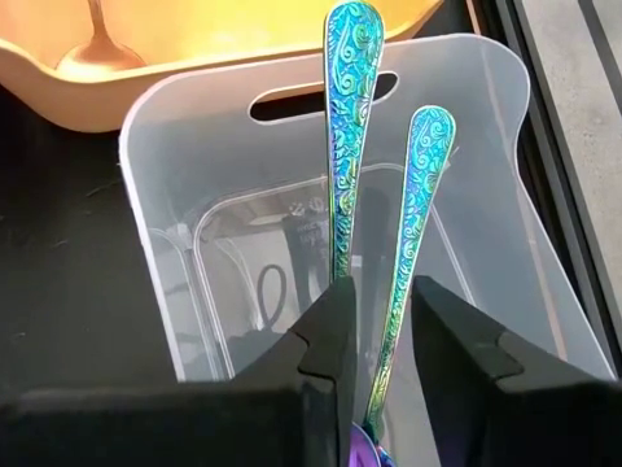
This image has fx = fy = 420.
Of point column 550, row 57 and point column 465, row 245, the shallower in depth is point column 465, row 245.
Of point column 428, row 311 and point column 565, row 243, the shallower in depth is point column 428, row 311.
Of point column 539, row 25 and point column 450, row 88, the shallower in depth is point column 450, row 88.
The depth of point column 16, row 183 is 19 cm.
